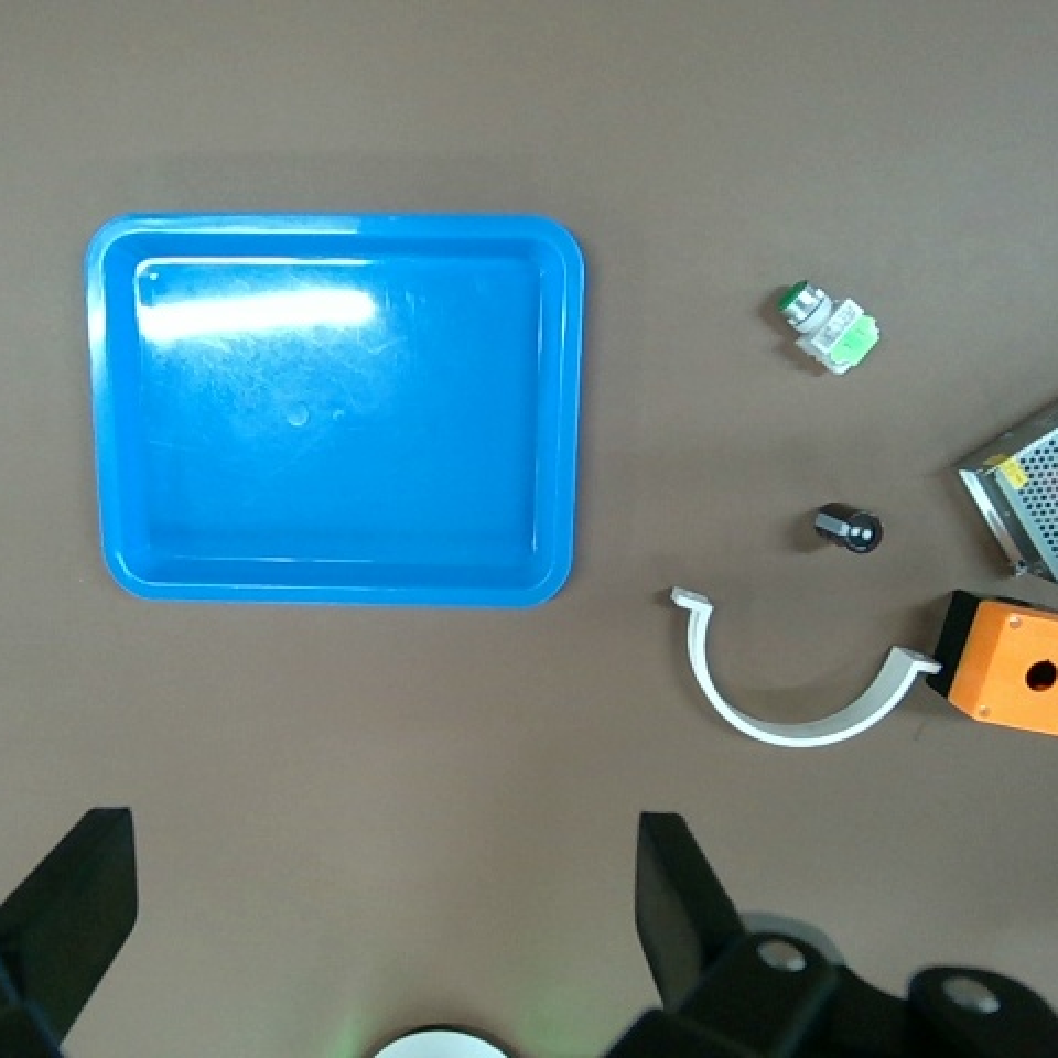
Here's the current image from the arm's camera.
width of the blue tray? Edge to edge, the blue tray spans 33.0 cm.
